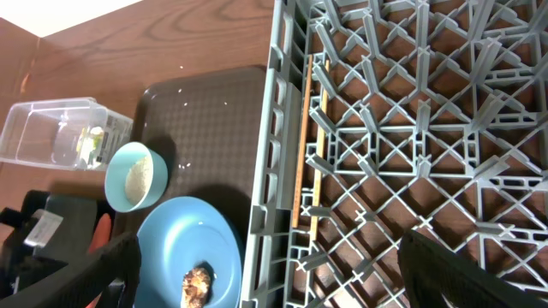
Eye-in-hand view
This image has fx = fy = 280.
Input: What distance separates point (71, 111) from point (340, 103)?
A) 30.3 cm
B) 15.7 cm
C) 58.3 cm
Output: C)
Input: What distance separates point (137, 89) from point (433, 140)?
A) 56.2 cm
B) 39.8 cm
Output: A)
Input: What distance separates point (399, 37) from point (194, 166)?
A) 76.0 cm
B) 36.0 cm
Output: B)
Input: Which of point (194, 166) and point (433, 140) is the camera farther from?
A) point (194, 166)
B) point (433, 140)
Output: A)
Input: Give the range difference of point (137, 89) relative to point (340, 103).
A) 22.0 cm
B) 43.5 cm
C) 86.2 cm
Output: A)
